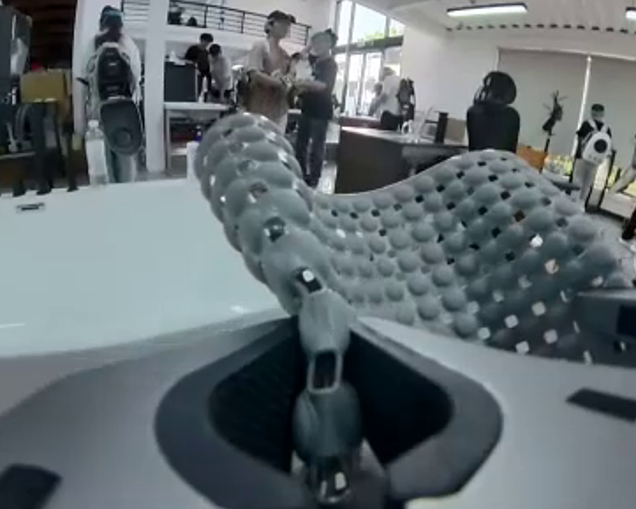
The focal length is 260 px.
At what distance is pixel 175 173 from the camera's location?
257.9 cm

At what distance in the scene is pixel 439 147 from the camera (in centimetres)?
125.7

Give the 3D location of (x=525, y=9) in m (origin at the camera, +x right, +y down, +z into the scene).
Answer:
(2.467, -2.647, 1.719)

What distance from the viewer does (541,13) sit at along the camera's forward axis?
6.668ft

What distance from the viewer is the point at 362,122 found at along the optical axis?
11.399ft

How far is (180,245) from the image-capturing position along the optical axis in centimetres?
56.0

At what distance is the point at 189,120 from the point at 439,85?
15.408 feet

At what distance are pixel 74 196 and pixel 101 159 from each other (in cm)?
14.8

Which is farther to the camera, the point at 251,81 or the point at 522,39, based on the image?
the point at 522,39

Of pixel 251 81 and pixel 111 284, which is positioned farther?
pixel 251 81

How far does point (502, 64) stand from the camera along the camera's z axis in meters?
3.30

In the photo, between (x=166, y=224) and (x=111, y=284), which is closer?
(x=111, y=284)

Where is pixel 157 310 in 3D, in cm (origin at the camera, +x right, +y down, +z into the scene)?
(-25.6, 10.0, 40.3)

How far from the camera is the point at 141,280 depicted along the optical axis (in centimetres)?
45.3

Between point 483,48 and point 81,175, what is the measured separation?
640.4cm

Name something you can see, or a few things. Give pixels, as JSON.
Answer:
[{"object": "bath mat", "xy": [453, 238]}]

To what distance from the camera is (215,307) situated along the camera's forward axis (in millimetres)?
435

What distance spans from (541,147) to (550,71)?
4.260ft
